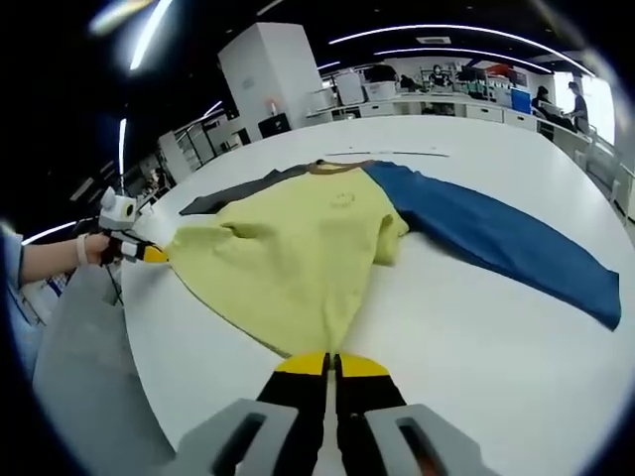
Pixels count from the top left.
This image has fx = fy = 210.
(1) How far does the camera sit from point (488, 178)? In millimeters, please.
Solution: It's about 241 mm away.
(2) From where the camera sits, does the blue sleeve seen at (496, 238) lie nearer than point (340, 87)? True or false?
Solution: True
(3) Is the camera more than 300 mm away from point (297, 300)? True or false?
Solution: False
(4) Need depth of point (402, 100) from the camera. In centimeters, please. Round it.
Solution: 167 cm.
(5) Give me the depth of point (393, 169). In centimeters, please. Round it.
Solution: Maybe 31 cm.
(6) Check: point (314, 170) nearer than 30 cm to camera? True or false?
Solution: False
